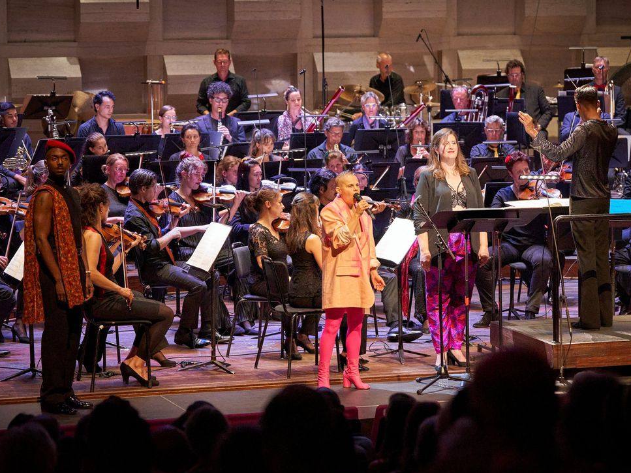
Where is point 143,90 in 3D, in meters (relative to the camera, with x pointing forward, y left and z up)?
(26.97, 2.38, 2.03)

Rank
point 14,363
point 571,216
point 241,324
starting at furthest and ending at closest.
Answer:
1. point 241,324
2. point 14,363
3. point 571,216

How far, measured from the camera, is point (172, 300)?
18902 mm

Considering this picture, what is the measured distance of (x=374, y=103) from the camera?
71.3 feet

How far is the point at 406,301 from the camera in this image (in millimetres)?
16069

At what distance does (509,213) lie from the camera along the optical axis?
35.9ft

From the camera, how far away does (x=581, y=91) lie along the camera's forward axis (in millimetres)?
11349

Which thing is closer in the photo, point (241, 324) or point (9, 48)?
point (241, 324)

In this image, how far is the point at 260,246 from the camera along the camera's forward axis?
1401 centimetres

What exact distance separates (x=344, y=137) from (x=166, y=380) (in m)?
8.89

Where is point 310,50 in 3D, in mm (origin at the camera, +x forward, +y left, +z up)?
(27408, 74, 2623)

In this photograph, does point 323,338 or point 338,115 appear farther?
point 338,115

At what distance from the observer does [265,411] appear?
5026 mm

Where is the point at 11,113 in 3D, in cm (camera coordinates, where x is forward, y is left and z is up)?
(1966, 307, 125)

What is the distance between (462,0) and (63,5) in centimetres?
582

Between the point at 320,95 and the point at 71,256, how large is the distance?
1647 centimetres

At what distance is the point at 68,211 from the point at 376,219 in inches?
273

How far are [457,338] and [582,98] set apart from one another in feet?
6.90

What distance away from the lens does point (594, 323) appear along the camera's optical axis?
11.6 metres

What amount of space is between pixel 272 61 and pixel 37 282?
667 inches

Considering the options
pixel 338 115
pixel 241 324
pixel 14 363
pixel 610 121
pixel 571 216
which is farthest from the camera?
pixel 338 115

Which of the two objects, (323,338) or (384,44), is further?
(384,44)

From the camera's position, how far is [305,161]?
1843 centimetres
